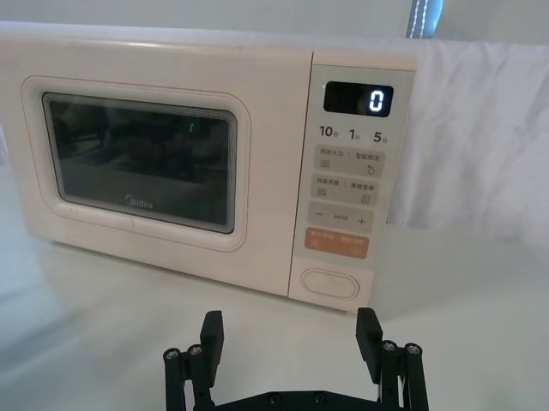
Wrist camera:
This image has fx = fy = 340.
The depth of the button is 13.1 in.
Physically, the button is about 2.3 in in length.
